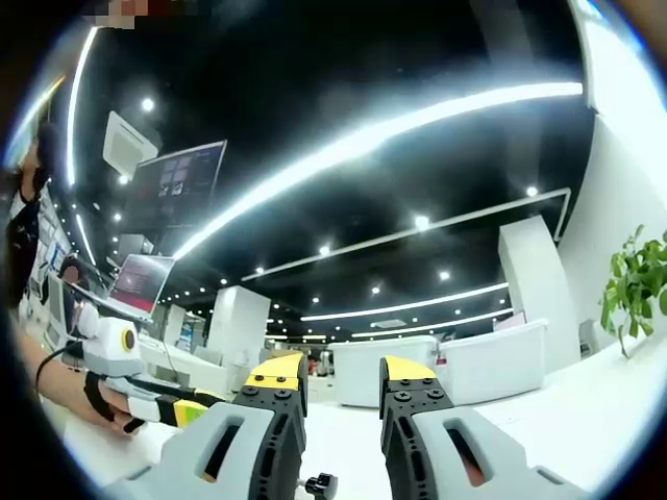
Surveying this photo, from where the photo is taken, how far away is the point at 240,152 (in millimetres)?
2180

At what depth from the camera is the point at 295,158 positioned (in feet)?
7.516

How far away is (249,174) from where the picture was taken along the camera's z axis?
2440 millimetres

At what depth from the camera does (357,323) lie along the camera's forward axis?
5.432 m

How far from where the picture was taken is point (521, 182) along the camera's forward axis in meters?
2.160

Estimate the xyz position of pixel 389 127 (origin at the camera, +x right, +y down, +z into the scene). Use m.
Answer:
(0.361, -1.022, 1.599)

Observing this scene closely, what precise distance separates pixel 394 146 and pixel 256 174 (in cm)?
165.3

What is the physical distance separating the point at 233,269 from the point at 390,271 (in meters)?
3.302

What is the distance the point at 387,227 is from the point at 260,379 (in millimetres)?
3211

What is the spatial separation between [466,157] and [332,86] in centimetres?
164.1

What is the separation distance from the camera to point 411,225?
313.0cm

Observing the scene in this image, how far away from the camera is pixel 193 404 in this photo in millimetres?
128

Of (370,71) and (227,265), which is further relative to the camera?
(227,265)

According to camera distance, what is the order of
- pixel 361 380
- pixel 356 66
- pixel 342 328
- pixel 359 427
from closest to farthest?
pixel 359 427 → pixel 361 380 → pixel 356 66 → pixel 342 328

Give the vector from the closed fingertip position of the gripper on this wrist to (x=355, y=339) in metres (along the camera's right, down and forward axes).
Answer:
(0.250, 2.188, 5.170)

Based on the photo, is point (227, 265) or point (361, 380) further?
point (227, 265)

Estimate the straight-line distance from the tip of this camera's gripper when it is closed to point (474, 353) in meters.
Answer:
0.676

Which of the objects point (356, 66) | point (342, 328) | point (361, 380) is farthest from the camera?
point (342, 328)

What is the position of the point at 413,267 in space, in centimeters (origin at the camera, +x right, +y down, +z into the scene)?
(126.6, 30.6, 399.9)

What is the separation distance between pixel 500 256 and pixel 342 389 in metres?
3.233

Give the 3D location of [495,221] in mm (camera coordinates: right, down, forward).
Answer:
(2348, -463, 2862)

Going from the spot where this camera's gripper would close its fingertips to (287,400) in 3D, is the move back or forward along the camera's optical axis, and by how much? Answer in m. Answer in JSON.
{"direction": "back", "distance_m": 0.066}

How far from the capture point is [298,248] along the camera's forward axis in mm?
3733

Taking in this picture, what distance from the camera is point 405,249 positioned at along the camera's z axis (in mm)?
3639

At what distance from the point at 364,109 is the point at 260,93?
1.051 m

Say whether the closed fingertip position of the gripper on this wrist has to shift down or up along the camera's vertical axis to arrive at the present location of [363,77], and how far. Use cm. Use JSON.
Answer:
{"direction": "up", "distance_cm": 162.8}

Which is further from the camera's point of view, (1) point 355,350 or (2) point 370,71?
(2) point 370,71
